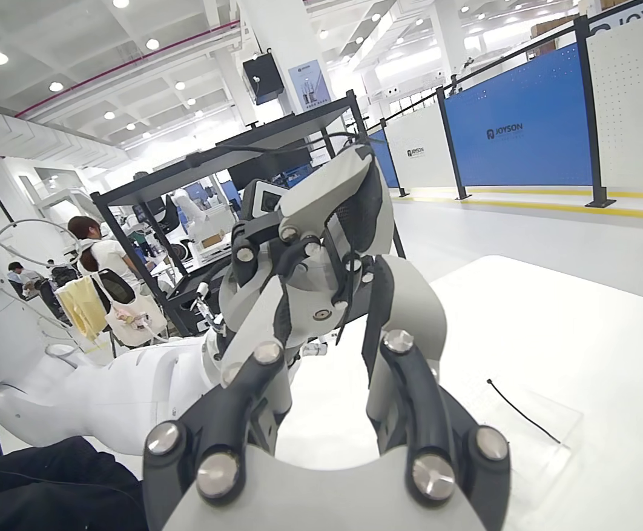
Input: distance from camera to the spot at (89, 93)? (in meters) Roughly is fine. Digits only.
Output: 3.61
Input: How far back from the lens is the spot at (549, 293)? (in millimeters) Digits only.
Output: 484
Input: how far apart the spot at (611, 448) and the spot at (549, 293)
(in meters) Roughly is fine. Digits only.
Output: 0.29
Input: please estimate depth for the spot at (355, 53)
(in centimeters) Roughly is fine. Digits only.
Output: 510
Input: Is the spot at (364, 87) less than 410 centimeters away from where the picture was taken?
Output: no
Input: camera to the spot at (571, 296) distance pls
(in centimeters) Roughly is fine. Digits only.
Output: 45
